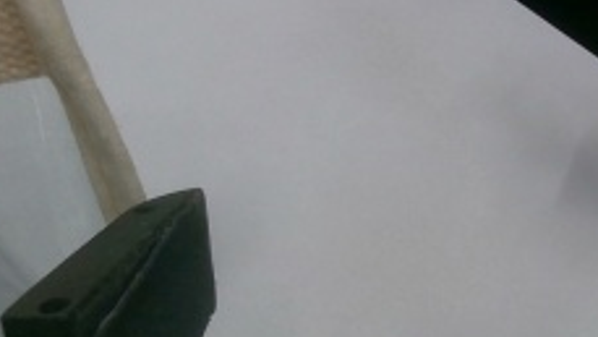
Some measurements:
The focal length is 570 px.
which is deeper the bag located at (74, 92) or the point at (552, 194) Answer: point at (552, 194)
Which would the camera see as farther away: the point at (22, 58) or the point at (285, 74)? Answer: point at (285, 74)
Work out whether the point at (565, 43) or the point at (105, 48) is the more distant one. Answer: point at (565, 43)
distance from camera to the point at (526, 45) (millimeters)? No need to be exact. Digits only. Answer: 499
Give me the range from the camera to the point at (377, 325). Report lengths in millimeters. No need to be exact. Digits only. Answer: 260
